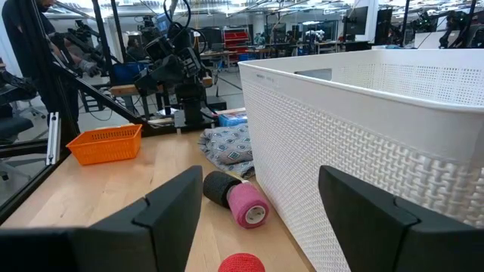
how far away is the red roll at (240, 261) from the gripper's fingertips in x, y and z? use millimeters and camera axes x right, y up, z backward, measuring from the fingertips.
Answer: (-11, -104, -130)
